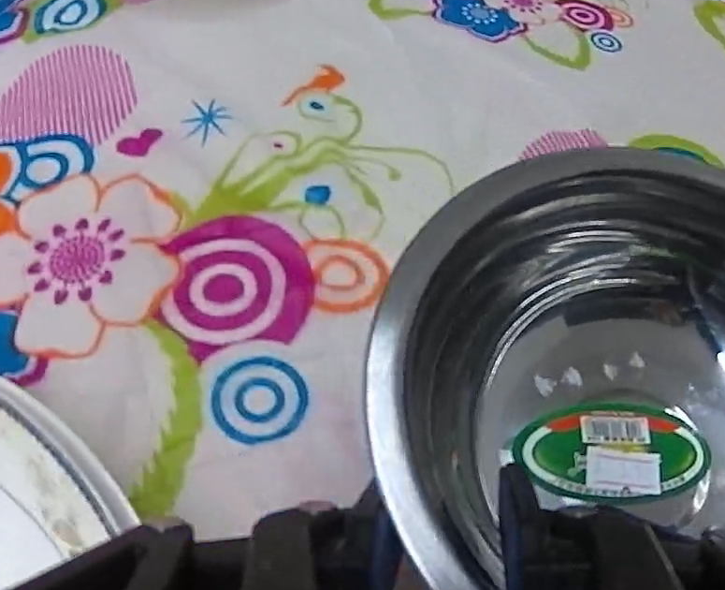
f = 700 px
**Question:** Which of pixel (512,105) and pixel (364,201) is at the greater distance from the camera?
**Answer:** Pixel (512,105).

**Question:** Distance of pixel (47,382) from the lens?
**Answer:** 19.3 cm.

**Question:** What's the 3D distance pixel (55,390) to pixel (608,551)?
**Answer:** 16.4 cm.

**Question:** Which is further off, pixel (340,567) or pixel (55,390)?
**Answer:** Pixel (55,390).

